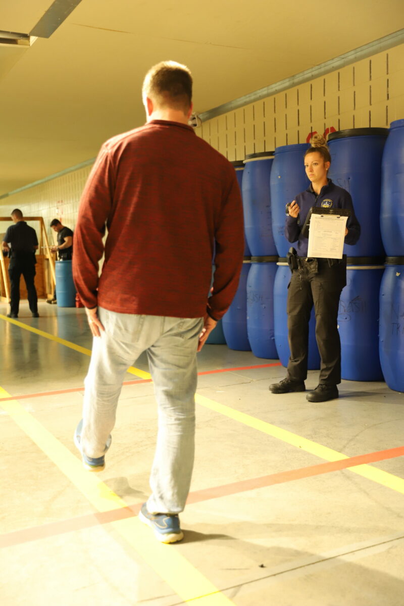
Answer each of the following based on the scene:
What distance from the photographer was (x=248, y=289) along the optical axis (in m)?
5.61

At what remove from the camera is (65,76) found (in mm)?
6191

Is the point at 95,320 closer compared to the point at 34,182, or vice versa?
the point at 95,320

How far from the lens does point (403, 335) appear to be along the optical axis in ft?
13.5

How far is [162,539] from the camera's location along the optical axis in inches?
82.0

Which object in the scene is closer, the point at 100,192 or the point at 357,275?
the point at 100,192

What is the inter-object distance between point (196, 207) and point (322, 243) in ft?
6.91

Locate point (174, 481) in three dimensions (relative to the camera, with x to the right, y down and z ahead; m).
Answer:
(-0.09, 0.61, 2.03)

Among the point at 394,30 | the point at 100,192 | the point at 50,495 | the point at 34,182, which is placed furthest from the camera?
the point at 34,182

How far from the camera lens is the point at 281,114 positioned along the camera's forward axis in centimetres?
643

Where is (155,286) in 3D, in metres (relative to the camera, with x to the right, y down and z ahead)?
(-0.14, -0.05, 1.87)

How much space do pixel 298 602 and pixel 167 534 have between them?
1.75 ft

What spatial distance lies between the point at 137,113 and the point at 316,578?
710 cm

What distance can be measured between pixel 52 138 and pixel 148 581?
346 inches

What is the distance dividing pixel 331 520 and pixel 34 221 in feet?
52.3

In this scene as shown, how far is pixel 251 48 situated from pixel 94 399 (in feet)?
13.7

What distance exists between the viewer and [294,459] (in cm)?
291

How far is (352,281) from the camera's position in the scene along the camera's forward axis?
4504 mm

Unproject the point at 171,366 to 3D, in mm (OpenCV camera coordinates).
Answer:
(-101, 209, 1975)

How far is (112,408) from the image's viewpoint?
7.00ft

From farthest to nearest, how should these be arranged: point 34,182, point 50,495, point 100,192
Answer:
1. point 34,182
2. point 50,495
3. point 100,192

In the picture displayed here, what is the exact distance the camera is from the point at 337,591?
5.87 ft
